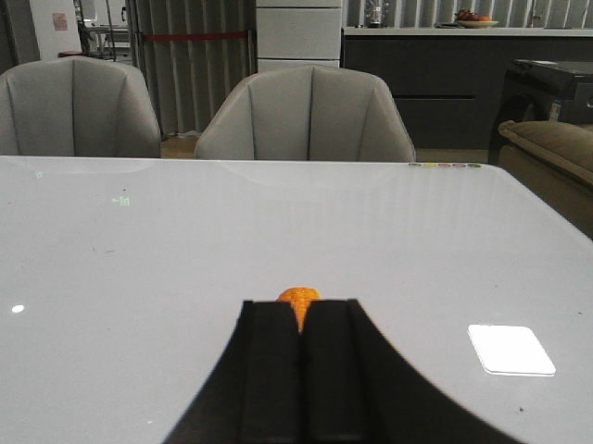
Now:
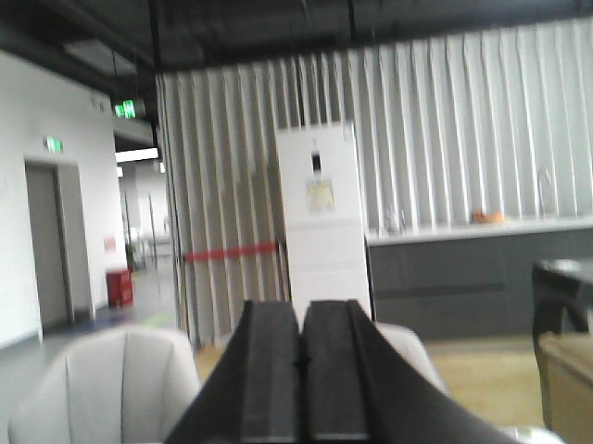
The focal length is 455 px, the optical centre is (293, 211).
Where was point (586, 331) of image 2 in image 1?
[545, 120]
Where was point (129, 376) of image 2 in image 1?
[79, 107]
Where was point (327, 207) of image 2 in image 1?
out of view
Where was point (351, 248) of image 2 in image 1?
[326, 38]
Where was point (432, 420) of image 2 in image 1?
on the gripper
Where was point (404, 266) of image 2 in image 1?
[378, 66]
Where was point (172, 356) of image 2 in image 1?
[125, 90]
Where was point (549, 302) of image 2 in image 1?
[517, 97]
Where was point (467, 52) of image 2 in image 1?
out of view
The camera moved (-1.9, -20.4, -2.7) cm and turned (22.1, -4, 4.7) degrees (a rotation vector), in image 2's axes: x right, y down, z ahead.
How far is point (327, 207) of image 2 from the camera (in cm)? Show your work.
Match in image 1: out of view, so can't triangulate
Depth by eye ~ 313.9 cm
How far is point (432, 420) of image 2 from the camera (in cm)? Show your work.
Match in image 1: it moves with the camera, so can't triangulate
Depth by eye ~ 7.1 cm
